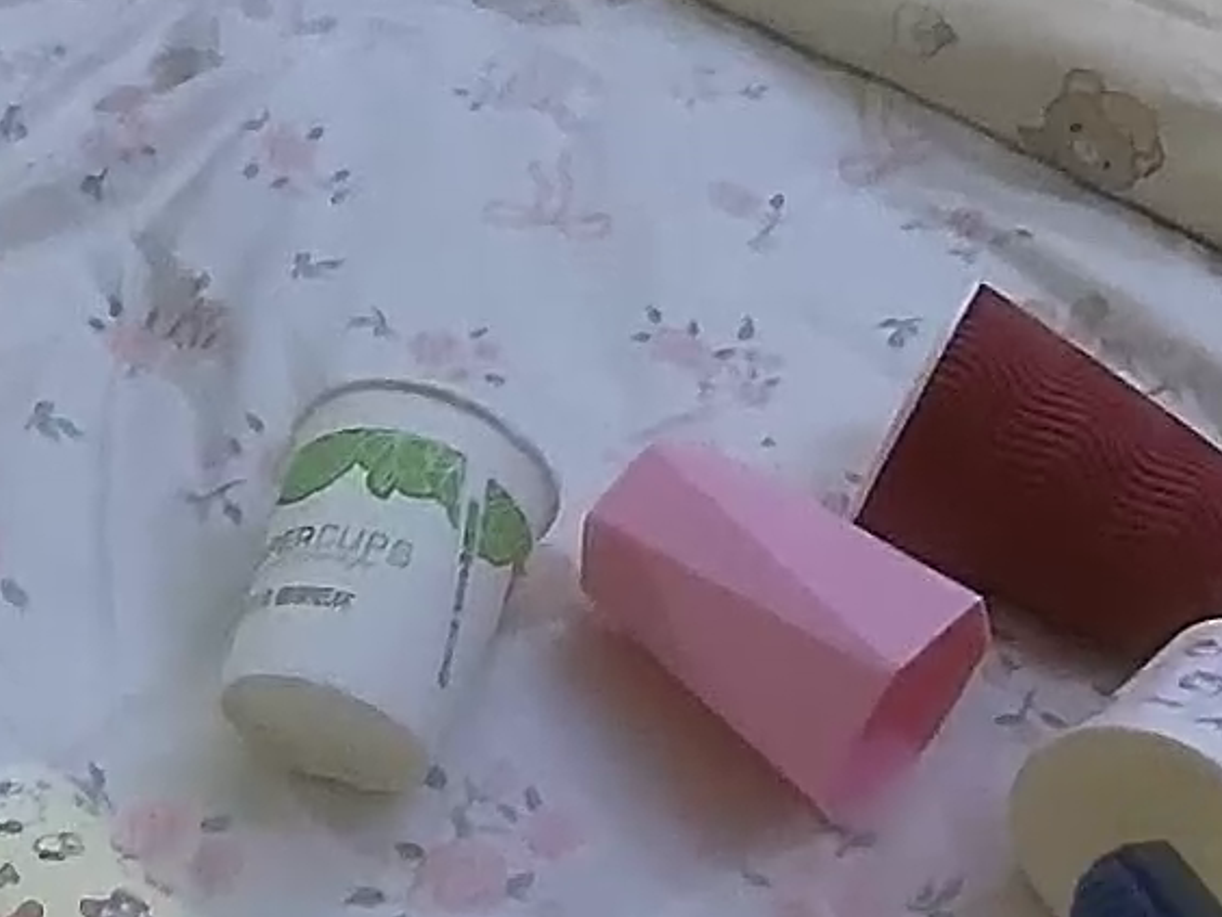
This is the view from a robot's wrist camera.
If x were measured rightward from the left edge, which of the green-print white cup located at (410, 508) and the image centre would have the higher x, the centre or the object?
the centre
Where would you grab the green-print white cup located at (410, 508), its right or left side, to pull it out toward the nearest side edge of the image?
left
